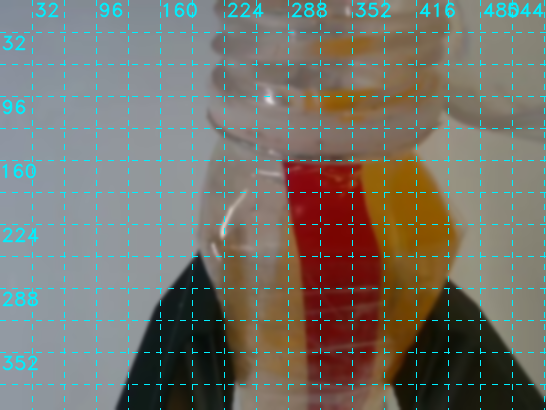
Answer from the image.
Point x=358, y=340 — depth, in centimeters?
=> 6.3 cm
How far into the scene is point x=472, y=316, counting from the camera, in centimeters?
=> 6.3 cm
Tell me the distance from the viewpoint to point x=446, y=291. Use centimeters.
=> 6.6 cm
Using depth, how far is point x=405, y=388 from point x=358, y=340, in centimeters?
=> 1.6 cm
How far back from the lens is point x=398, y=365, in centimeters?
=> 6.8 cm
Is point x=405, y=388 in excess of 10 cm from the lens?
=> no
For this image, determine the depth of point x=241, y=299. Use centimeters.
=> 6.3 cm
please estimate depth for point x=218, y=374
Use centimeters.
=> 6.6 cm
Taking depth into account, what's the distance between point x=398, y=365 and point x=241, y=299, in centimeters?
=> 3.5 cm
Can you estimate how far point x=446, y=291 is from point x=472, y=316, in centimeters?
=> 0.6 cm
